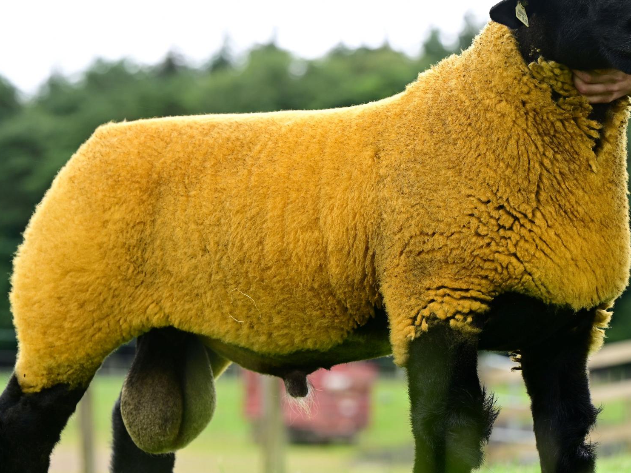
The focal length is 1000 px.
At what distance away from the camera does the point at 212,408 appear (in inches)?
205

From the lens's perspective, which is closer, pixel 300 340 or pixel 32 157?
pixel 300 340

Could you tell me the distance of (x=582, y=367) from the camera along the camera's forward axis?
4280 millimetres

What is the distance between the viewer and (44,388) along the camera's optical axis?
481 cm

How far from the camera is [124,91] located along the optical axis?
68.3 meters

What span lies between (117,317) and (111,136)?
0.91m

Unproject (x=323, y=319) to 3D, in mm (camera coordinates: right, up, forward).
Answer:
(35, -359, 4347)

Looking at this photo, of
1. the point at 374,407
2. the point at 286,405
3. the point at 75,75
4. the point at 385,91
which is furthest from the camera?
the point at 75,75

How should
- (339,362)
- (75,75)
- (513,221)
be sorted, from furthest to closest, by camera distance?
1. (75,75)
2. (339,362)
3. (513,221)

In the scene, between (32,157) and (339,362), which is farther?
(32,157)

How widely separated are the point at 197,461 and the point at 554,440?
11.5 m

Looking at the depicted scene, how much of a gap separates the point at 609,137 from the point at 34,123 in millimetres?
61629

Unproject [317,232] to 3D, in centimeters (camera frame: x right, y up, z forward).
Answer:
(1, 2, 430)

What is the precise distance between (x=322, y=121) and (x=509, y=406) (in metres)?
11.3

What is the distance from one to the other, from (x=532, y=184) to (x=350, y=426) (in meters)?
19.5

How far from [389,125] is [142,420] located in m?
1.95

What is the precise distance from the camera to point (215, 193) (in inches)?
181

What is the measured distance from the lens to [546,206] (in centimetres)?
396

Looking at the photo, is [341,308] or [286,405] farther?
[286,405]

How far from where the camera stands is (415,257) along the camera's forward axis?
13.1 ft

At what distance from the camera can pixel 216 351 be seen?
5.18m

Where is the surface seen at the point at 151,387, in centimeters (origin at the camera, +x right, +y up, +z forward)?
(-81, -75, 502)

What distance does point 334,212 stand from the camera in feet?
13.9
